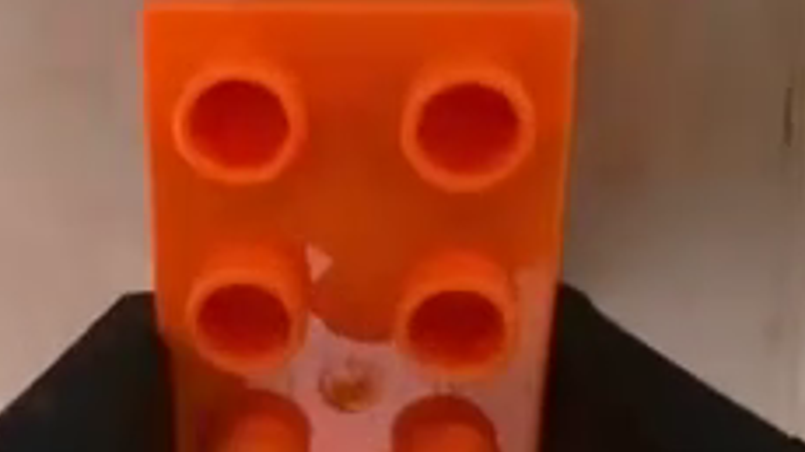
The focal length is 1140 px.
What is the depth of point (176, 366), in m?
0.087
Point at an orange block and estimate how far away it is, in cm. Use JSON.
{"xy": [362, 68], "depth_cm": 7.6}
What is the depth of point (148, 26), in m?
0.077
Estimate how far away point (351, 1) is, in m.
0.075
